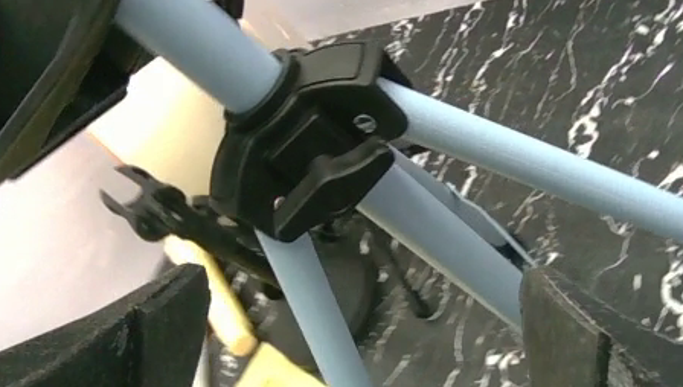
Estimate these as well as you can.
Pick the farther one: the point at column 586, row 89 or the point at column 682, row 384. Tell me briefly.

Looks like the point at column 586, row 89.

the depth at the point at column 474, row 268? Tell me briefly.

22.5 cm or so.

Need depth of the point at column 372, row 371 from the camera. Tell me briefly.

51.1 cm.

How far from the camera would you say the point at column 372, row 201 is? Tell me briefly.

Roughly 20.5 cm from the viewpoint.

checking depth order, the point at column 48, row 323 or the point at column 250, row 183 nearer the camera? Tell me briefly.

That would be the point at column 250, row 183.

